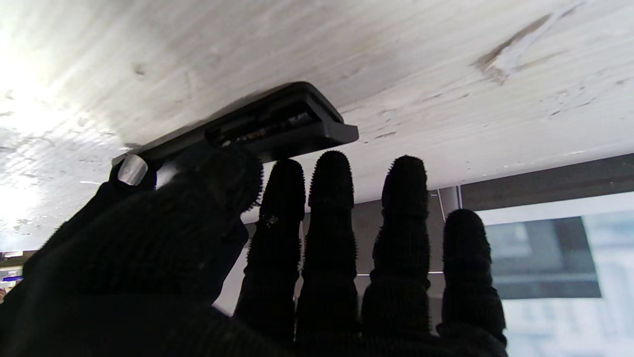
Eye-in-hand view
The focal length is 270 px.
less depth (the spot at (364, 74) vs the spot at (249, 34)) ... the spot at (249, 34)
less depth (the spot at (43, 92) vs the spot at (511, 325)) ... the spot at (43, 92)
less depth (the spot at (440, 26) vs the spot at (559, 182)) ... the spot at (440, 26)
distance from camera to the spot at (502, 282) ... 18.6 inches
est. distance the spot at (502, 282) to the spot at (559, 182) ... 7.6 inches
